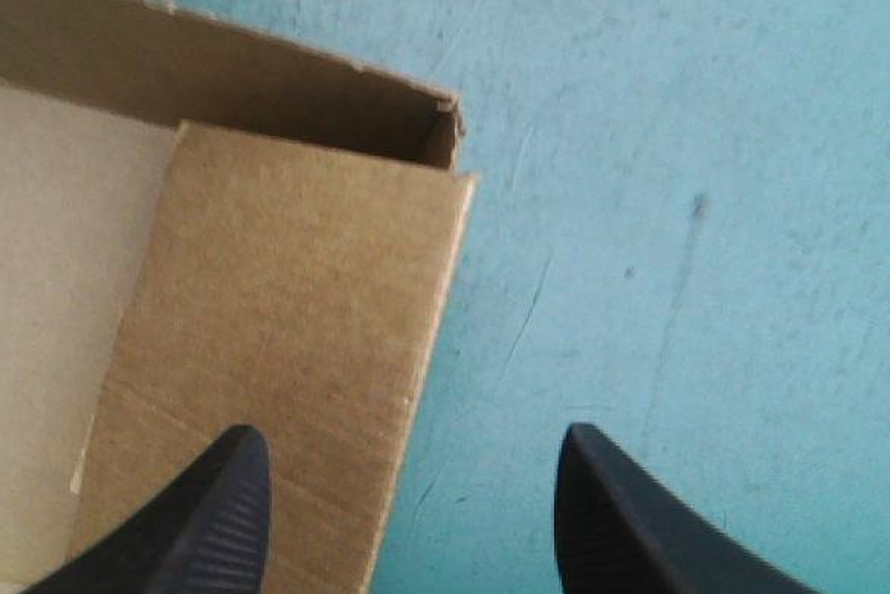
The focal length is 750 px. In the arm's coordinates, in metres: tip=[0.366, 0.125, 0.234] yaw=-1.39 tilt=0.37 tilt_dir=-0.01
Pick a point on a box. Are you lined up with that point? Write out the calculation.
Box: pixel (104, 133)
Where the gripper would land: (371, 367)
Offset right in the image ~ -0.096 m
Offset up in the image ~ 0.082 m
Image right, in the arm's axes = (cos(yaw), sin(yaw)) = (cos(-1.39), sin(-1.39)) = (0.180, -0.984)
Image up, in the arm's axes = (-sin(yaw), cos(yaw)) = (0.984, 0.180)
Move = offset right * image right + offset up * image up = -0.096 * (0.180, -0.984) + 0.082 * (0.984, 0.180) = (0.063, 0.109) m
Target = tip + move = (0.366, 0.125) + (0.063, 0.109) = (0.429, 0.234) m
Distance to move = sqrt(0.063**2 + 0.109**2) = 0.126 m
Lined up (within 0.02 m)? 0.126 >= 0.02, so no
